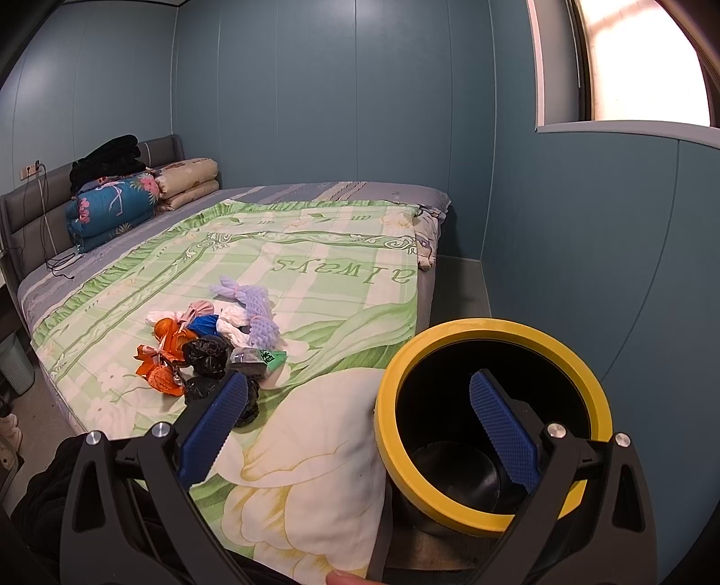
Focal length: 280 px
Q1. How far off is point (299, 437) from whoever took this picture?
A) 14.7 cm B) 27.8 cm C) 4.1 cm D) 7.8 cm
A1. B) 27.8 cm

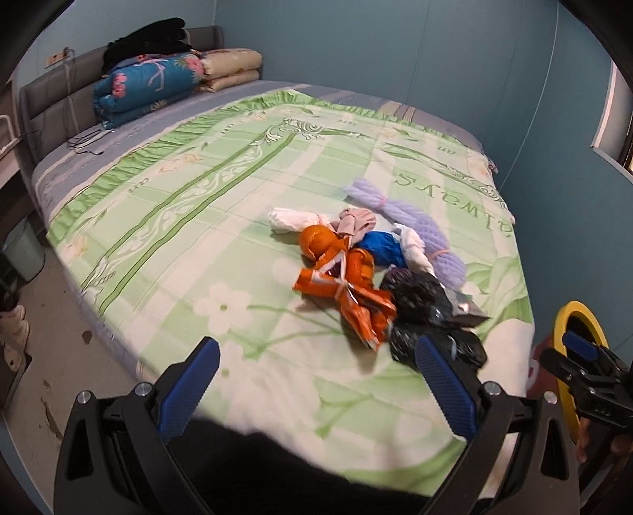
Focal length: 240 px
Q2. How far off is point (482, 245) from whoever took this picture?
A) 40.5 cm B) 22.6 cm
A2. A) 40.5 cm

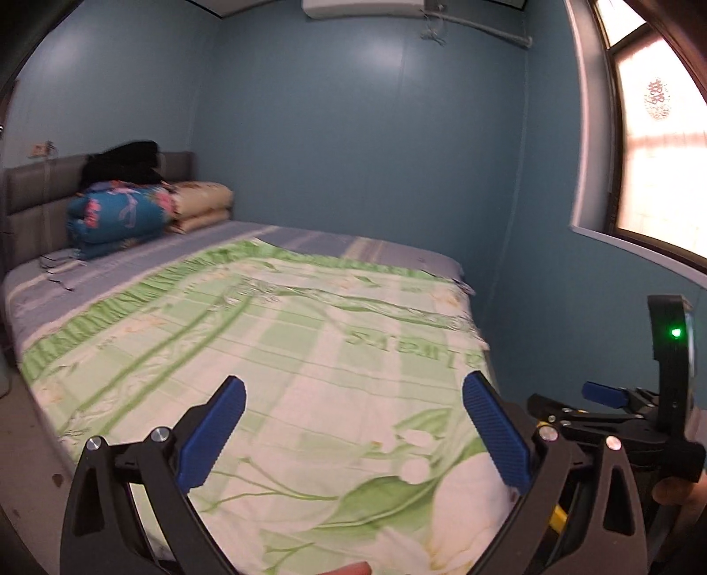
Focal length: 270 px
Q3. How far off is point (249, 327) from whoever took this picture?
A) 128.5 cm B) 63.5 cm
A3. B) 63.5 cm

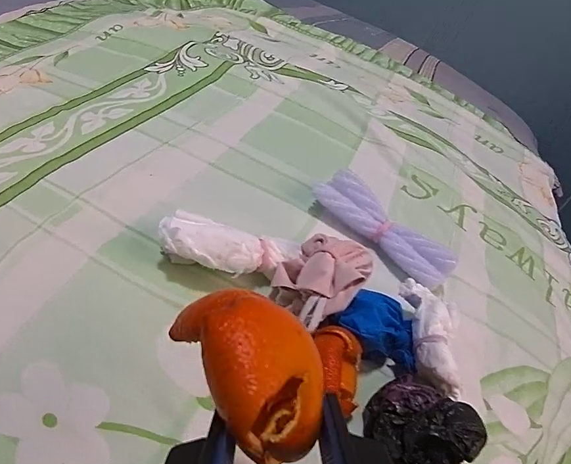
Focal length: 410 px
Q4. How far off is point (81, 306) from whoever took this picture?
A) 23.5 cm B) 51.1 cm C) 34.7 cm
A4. A) 23.5 cm

